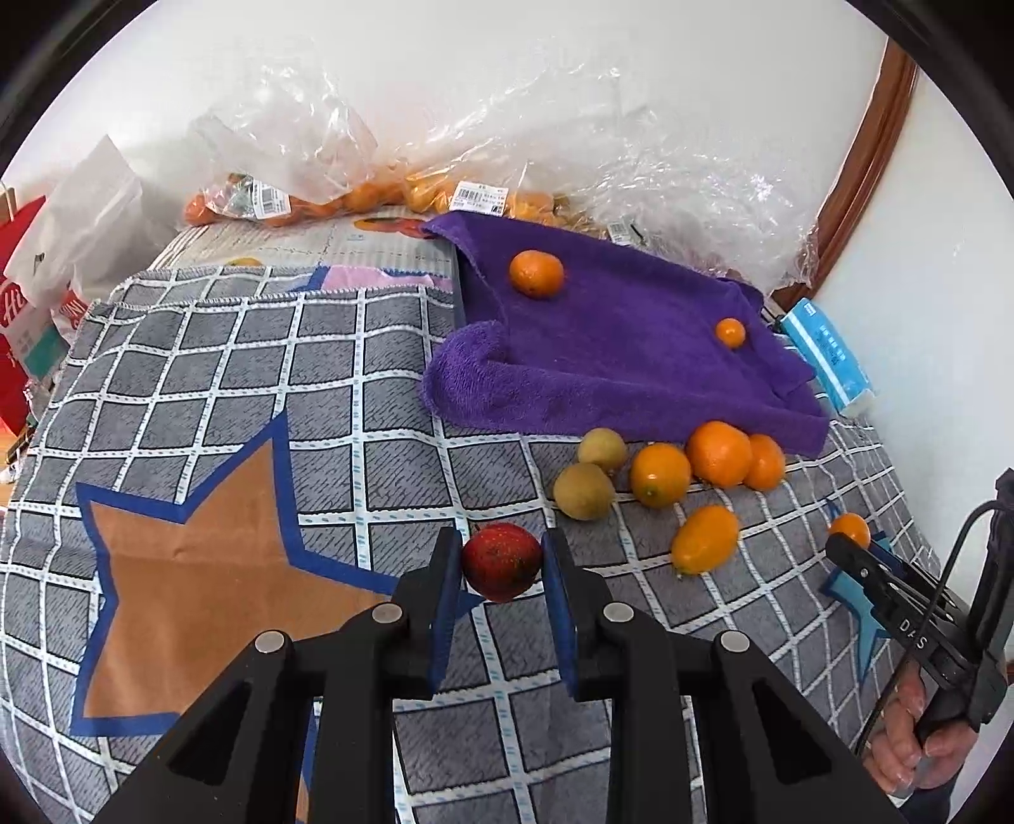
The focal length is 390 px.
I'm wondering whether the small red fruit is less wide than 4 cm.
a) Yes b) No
a)
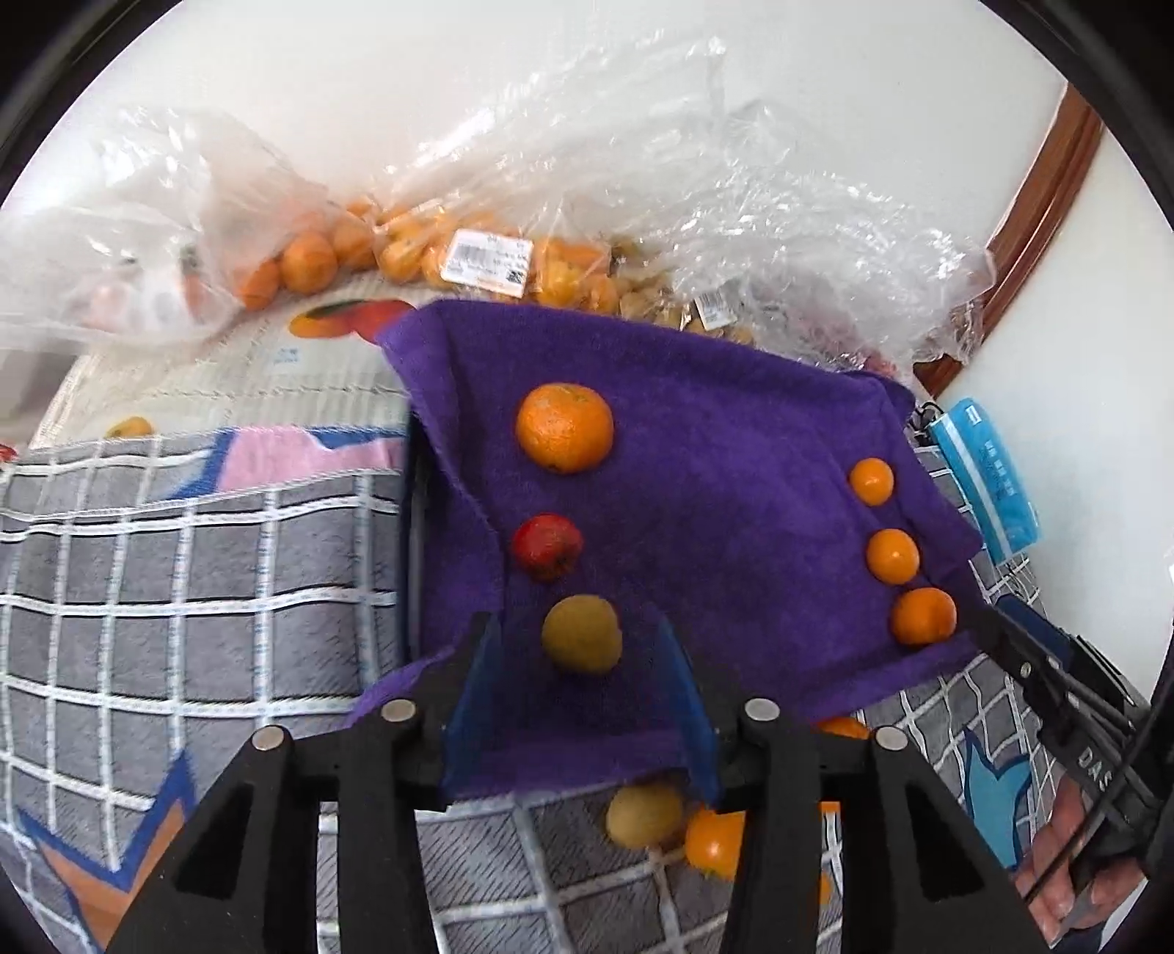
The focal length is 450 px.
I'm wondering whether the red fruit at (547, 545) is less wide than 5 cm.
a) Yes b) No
a)
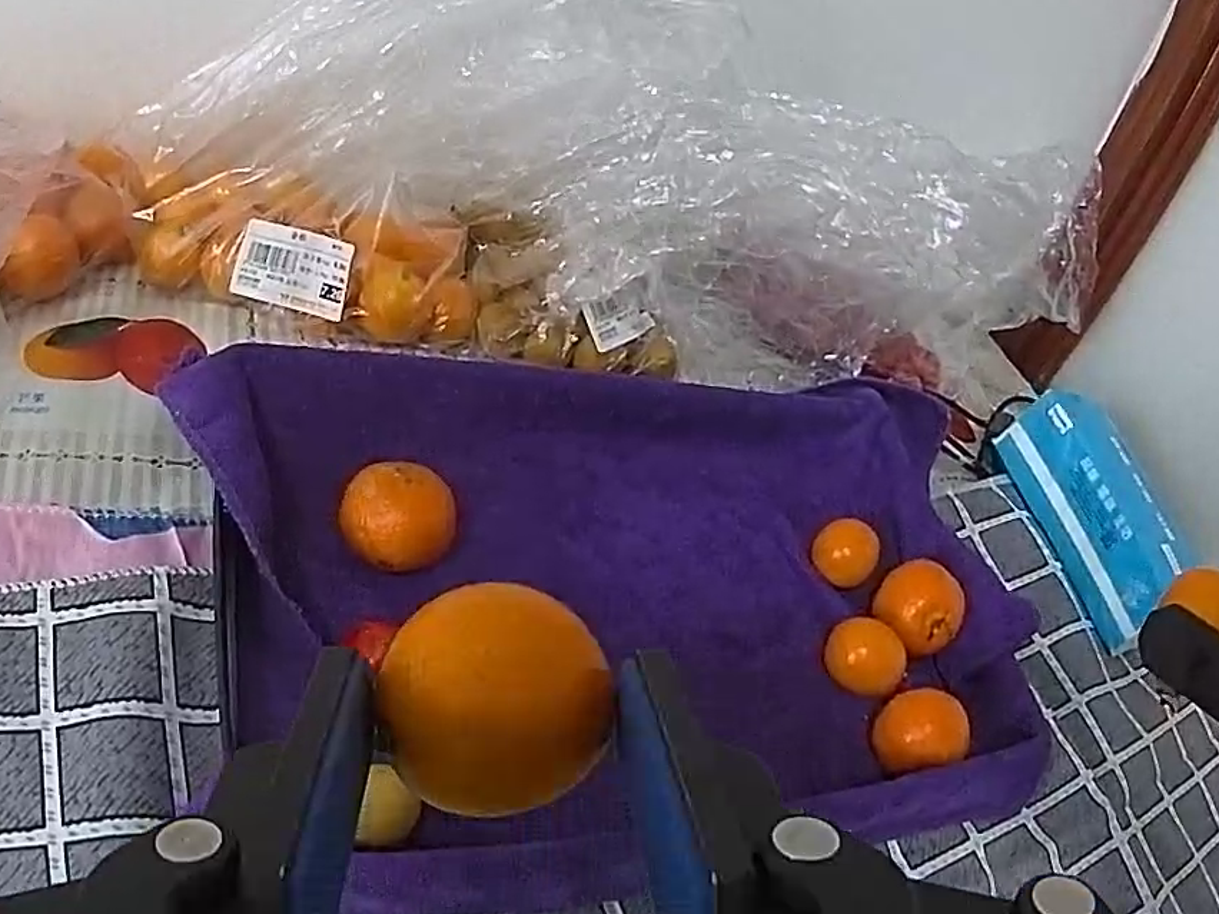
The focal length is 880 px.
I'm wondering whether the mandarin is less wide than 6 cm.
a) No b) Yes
b)
